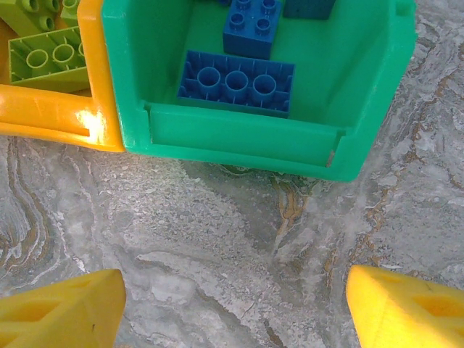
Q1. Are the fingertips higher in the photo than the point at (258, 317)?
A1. Yes

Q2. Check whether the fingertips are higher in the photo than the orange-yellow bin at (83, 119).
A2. No

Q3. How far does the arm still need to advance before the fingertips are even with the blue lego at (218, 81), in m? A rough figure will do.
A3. 0.10 m

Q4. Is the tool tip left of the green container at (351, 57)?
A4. Yes

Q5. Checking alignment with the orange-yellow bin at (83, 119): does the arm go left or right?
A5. Left

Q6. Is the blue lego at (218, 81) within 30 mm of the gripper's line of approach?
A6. No

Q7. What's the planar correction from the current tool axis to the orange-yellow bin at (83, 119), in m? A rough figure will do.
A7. Left by 0.08 m / up by 0.04 m

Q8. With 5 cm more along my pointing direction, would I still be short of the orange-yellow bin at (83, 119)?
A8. Yes

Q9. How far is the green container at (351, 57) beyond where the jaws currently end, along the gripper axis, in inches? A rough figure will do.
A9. 3 in

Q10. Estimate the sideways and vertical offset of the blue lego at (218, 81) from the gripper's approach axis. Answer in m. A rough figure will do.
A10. Left by 0.01 m / up by 0.05 m

